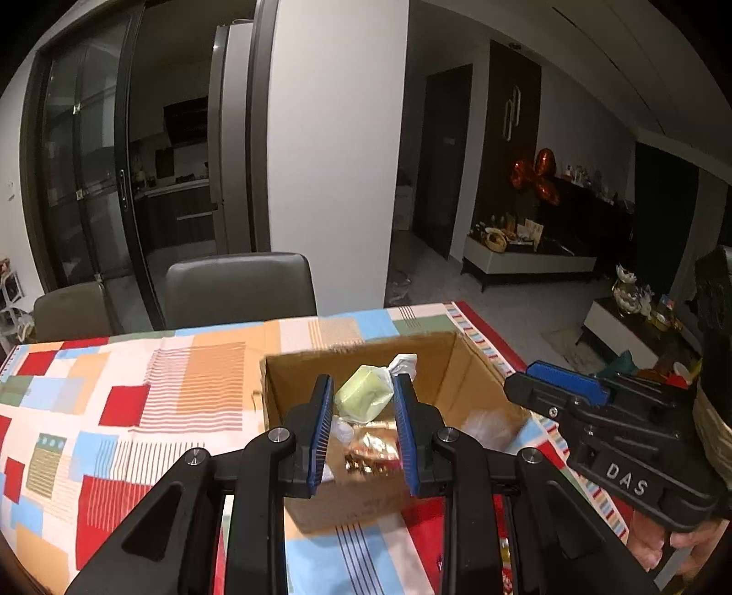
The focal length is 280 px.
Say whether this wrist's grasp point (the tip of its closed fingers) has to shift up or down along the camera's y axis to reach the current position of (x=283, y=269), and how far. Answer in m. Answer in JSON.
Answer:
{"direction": "up", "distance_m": 0.130}

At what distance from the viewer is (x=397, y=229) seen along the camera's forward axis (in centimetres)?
350.3

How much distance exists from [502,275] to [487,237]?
1.693 feet

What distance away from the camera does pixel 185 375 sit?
422 millimetres

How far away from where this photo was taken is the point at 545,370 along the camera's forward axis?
0.149 meters

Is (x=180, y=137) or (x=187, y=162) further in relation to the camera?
(x=187, y=162)

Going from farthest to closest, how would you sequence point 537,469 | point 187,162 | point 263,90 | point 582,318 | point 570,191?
1. point 187,162
2. point 570,191
3. point 582,318
4. point 263,90
5. point 537,469

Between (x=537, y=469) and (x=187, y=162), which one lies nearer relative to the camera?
(x=537, y=469)

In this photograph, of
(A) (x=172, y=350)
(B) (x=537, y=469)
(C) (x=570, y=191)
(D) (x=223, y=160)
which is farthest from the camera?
(C) (x=570, y=191)

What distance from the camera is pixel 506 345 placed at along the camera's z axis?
0.545 meters

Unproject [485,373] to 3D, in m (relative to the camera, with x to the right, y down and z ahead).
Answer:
(0.137, 0.069, 0.288)

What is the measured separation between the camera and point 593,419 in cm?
8.5

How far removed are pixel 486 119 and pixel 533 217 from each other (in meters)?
1.079

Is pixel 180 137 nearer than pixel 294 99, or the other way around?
pixel 294 99

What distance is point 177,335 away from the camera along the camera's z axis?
1.663 feet

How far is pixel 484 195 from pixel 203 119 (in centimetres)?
312.7

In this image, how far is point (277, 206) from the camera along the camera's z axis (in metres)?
1.155

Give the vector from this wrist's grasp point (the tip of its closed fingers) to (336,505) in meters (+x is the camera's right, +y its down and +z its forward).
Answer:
(-0.021, 0.124, 0.059)

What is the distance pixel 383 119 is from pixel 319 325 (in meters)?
1.018

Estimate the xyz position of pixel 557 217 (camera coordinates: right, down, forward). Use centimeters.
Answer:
(209.0, -100.8, 236.1)

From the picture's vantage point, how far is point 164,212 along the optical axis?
250.9cm

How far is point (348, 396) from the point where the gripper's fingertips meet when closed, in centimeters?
0.9

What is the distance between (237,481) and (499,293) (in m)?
2.585

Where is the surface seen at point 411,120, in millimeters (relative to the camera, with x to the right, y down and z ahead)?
(594, -2321, 2822)

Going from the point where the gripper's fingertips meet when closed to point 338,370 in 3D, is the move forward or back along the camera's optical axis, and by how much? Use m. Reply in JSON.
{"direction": "forward", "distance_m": 0.173}

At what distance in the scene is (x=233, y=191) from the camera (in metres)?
1.192

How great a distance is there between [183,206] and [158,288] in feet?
3.781
